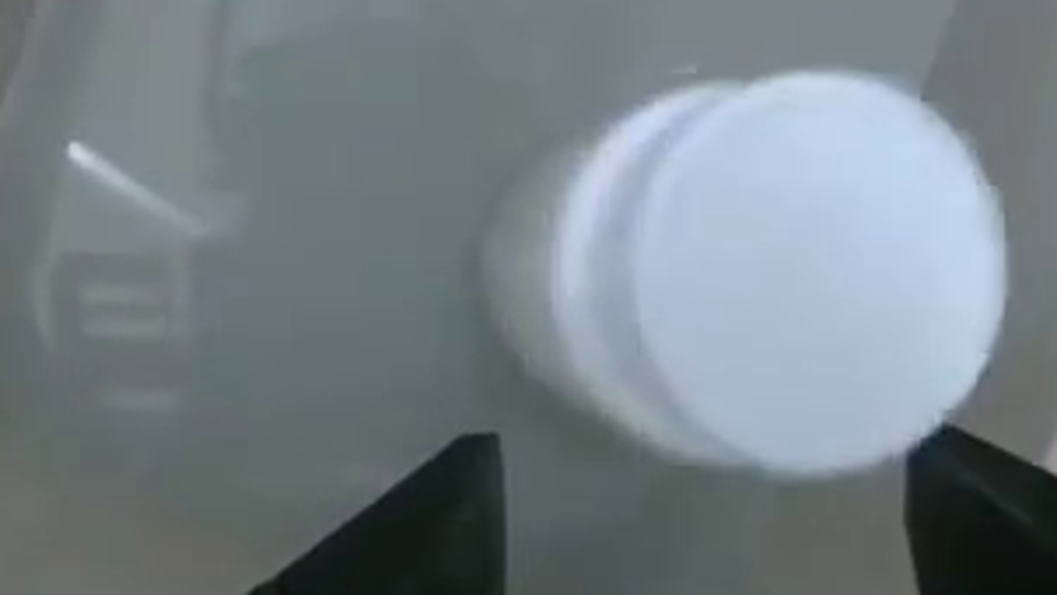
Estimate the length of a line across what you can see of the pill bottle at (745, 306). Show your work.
Physical size ≈ 3.2 cm
Edge pixels: (745, 82), (745, 467)
Apparent size = 467 - 82 = 385 px
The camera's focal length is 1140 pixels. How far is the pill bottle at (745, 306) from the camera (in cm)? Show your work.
Distance from the camera = focal length * physical size / apparent size = 1140 * 3.2 / 385 = 9.5 cm
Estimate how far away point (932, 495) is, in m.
0.098
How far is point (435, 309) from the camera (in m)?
0.157
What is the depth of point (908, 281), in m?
0.098
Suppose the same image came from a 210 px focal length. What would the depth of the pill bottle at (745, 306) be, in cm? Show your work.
Distance from the camera = focal length * physical size / apparent size = 210 * 3.2 / 385 = 1.7 cm
